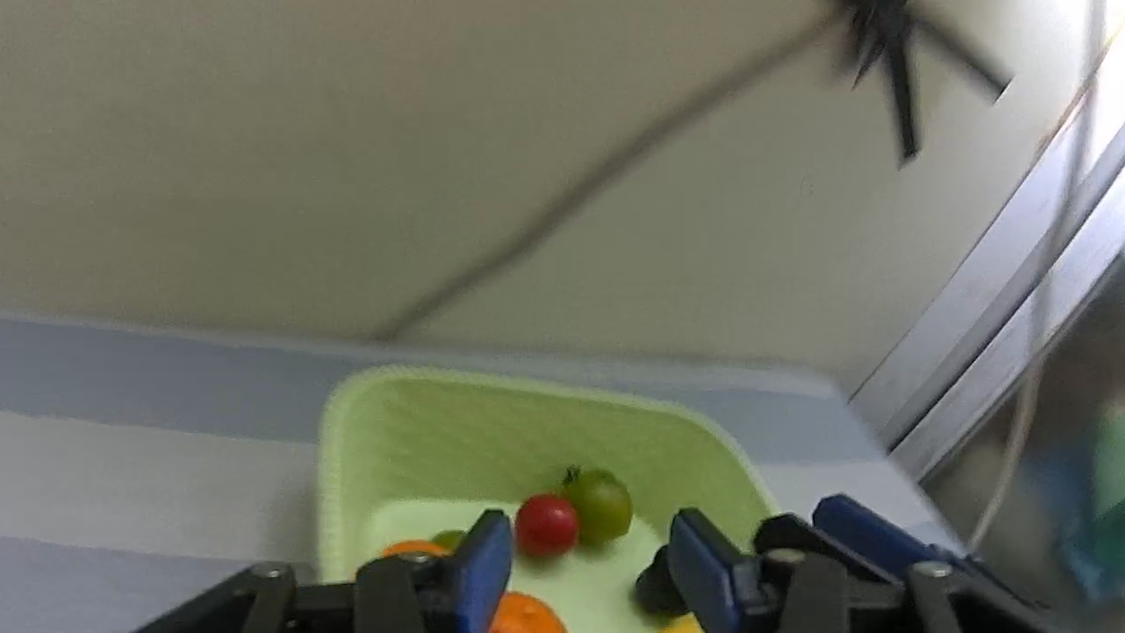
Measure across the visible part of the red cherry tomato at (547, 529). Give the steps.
Actual span ≈ 2.5 cm
Opposite edges: (547, 494), (547, 556)
Span in pixels = 556 − 494 = 62 px
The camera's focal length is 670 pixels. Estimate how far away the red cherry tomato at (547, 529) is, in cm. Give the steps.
Distance = focal length × actual span / span in pixels = 670 × 2.5 / 62 = 27.0 cm
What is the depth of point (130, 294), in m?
0.254
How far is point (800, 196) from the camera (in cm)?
38.2
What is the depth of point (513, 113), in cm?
27.9
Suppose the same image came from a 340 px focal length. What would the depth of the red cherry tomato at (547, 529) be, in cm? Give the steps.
Distance = focal length × actual span / span in pixels = 340 × 2.5 / 62 = 13.7 cm
